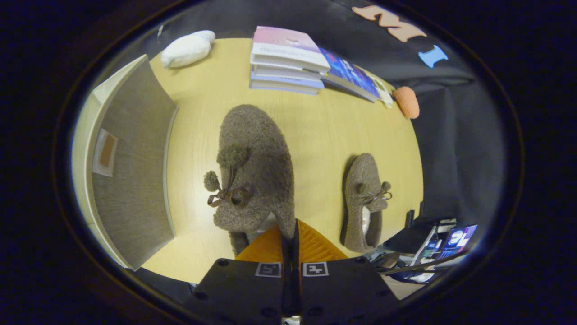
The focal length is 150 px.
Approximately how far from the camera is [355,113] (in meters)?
0.357

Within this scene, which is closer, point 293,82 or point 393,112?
point 293,82

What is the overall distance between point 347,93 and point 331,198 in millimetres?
350

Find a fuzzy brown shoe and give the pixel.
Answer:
(254, 153)

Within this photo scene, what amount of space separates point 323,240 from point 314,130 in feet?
0.813

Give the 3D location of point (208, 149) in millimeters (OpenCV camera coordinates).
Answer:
(-139, -36, 213)

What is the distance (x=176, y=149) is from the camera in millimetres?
191

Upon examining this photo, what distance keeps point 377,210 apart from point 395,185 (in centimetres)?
21.1

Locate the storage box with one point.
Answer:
[130, 158]

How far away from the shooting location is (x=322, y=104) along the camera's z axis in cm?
32.0

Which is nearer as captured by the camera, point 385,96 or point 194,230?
point 194,230

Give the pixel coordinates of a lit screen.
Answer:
(458, 239)

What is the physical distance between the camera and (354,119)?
0.349 meters

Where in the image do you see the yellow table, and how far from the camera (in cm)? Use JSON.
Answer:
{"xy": [324, 131], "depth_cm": 30.4}

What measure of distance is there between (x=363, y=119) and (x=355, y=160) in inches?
7.23

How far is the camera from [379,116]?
1.329ft

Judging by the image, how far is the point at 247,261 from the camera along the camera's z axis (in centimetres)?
6.6

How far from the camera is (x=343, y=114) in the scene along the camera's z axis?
1.107 feet

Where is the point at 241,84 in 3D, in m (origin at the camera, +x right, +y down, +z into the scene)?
(-0.108, -0.204, 0.253)

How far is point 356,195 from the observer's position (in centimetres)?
24.6

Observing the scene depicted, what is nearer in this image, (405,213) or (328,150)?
(328,150)
